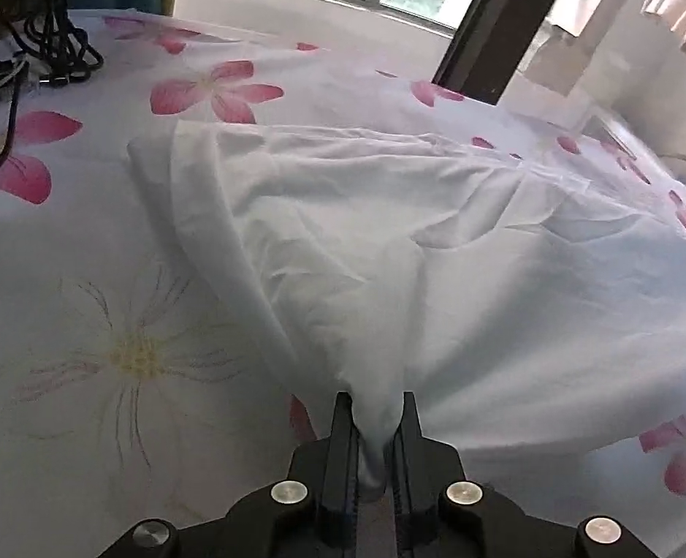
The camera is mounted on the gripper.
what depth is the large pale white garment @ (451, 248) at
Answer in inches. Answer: 7.1 inches
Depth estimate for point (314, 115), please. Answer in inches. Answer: 12.3 inches
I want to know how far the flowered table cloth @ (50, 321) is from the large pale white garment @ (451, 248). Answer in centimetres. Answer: 16.0 centimetres
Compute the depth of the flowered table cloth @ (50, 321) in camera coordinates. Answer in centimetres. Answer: 14.1 centimetres
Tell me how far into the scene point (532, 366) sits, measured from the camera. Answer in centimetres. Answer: 15.0 centimetres
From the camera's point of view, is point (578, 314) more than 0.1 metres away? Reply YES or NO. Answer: YES
